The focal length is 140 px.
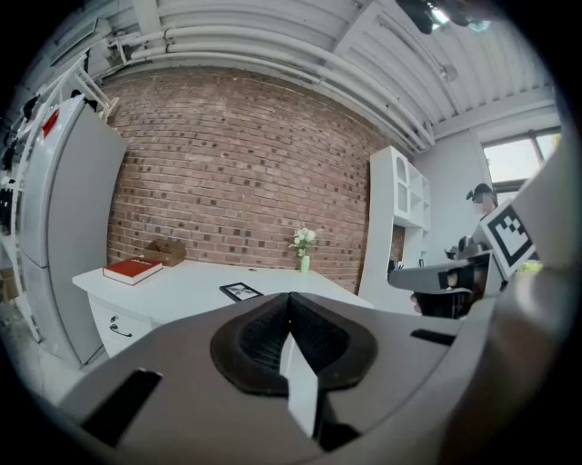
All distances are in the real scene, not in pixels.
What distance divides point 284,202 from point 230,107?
2.922ft

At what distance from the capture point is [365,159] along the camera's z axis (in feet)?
4.110

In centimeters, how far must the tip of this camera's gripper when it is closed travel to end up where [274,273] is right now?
76.7

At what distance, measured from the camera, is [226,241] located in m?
0.850

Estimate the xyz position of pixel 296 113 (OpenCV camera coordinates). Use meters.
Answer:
(0.074, -1.024, 0.999)

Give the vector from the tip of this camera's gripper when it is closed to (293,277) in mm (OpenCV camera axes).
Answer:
(21, 246, 699)

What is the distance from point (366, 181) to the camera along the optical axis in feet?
4.083

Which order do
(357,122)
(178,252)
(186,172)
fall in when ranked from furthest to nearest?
(357,122) → (186,172) → (178,252)

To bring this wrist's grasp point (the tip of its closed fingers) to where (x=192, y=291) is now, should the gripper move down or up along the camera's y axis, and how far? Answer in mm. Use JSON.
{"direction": "down", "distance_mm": 181}

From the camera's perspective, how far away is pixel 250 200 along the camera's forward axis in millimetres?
897

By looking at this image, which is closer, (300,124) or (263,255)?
(263,255)

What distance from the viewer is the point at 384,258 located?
975 millimetres

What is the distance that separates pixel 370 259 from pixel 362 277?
0.191 meters

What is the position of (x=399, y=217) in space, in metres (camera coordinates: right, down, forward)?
(0.965, -0.096, 0.999)

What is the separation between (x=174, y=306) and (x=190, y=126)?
113.4 cm

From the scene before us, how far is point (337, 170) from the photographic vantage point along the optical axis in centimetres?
112.7

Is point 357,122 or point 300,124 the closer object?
point 300,124

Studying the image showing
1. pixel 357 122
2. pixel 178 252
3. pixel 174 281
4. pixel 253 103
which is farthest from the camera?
pixel 357 122

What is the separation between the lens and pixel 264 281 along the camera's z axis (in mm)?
684

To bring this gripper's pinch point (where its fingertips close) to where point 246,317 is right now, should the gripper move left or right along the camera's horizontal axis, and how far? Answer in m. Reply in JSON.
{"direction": "left", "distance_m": 0.031}

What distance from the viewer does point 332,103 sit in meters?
1.130

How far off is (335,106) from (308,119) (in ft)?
1.544

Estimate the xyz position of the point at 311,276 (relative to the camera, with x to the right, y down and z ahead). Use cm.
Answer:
(15.3, 32.2, 87.9)

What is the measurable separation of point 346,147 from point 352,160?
0.453ft

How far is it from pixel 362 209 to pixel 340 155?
1.799 ft

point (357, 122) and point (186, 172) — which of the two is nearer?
point (186, 172)

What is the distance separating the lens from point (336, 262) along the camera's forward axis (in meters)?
1.125
